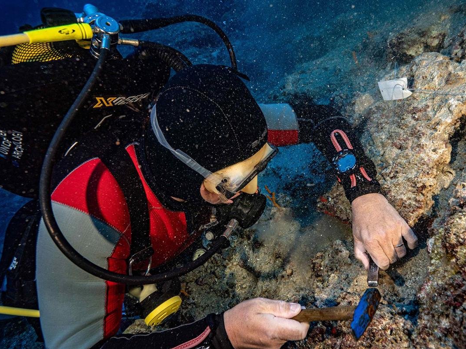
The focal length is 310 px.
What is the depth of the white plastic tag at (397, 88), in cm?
76.0
